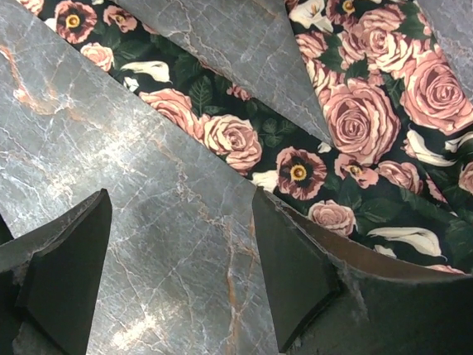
the cloth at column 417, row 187 L/R of the jaws: right
